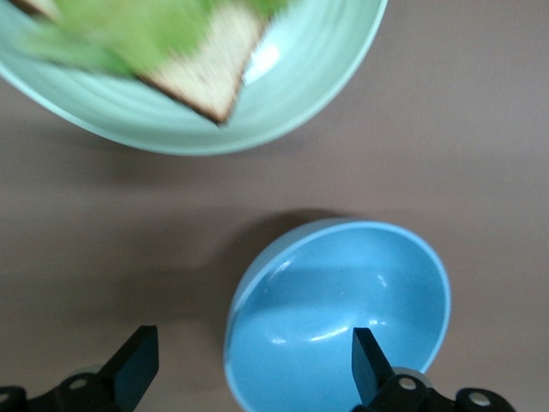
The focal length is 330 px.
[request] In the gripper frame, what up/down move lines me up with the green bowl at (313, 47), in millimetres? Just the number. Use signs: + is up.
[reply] 150
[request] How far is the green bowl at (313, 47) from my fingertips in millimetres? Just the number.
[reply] 156
